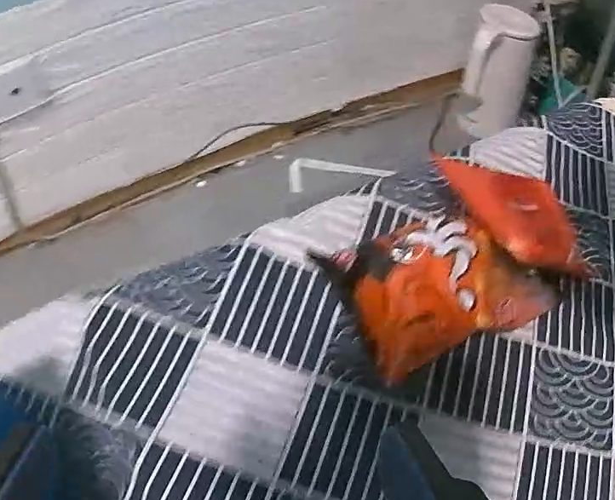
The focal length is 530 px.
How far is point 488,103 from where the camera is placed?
0.96m

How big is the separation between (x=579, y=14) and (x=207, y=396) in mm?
1270

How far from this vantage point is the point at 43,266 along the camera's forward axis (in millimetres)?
816

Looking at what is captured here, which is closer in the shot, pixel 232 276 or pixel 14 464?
pixel 14 464

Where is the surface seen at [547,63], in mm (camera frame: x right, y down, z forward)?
(539, -408, 1014)

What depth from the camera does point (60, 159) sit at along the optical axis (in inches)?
30.42

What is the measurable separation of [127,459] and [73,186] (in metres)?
0.67

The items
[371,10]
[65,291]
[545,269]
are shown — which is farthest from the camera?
[371,10]

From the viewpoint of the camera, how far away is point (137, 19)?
67.7 centimetres

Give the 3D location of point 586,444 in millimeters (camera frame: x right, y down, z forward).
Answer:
(198, 126, 305)

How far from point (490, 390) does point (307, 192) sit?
0.64 m

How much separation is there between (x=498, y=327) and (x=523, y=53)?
0.75 metres

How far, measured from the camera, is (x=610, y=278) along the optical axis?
0.39 metres

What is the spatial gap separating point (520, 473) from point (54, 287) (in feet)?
2.47

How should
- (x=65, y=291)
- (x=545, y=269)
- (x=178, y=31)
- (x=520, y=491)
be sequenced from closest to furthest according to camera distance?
(x=520, y=491), (x=545, y=269), (x=178, y=31), (x=65, y=291)

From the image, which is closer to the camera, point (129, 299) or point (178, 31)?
point (129, 299)

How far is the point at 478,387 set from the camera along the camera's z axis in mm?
331

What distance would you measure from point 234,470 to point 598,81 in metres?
0.94

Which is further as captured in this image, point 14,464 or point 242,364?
point 242,364

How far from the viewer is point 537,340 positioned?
14.01 inches

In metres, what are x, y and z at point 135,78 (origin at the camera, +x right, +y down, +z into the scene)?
(-0.257, -0.269, 0.746)

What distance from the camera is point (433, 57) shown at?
40.78 inches

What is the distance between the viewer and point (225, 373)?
1.026 ft
